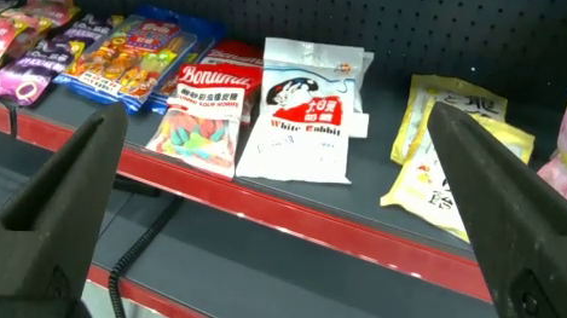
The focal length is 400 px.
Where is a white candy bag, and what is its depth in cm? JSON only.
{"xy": [296, 151], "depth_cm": 49.8}
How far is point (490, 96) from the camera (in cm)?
57.9
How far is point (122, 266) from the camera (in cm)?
83.8
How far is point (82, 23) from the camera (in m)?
0.754
